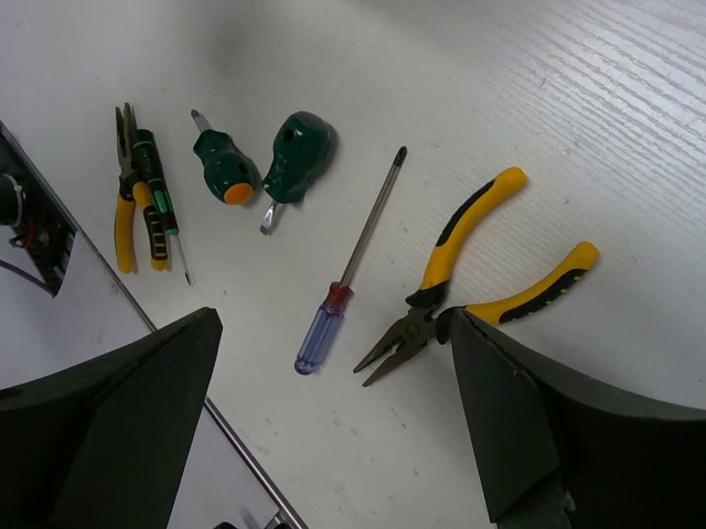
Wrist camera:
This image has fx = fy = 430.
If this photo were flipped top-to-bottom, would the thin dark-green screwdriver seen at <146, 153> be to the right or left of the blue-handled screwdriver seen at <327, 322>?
left
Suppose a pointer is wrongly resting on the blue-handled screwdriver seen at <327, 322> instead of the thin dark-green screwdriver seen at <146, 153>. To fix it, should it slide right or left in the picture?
left
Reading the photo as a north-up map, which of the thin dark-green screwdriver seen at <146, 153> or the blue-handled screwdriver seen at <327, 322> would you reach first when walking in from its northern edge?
the thin dark-green screwdriver
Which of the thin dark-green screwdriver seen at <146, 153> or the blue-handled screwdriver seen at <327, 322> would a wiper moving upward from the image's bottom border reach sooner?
the blue-handled screwdriver
